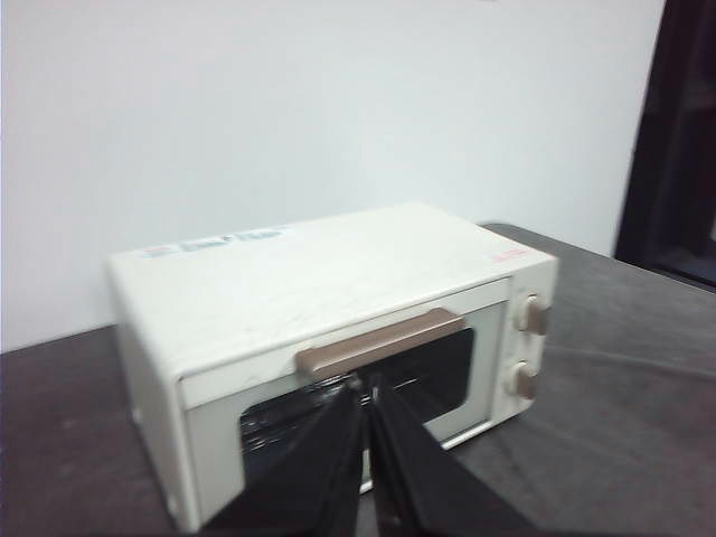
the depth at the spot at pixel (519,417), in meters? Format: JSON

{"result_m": 0.580}

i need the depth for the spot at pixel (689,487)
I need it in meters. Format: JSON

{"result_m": 0.495}

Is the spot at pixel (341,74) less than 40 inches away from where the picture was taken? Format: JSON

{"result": true}

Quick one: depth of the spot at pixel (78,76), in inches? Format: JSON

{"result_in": 23.2}

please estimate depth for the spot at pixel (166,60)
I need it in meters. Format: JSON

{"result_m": 0.639}

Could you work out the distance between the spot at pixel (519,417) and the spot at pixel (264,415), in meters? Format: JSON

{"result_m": 0.354}

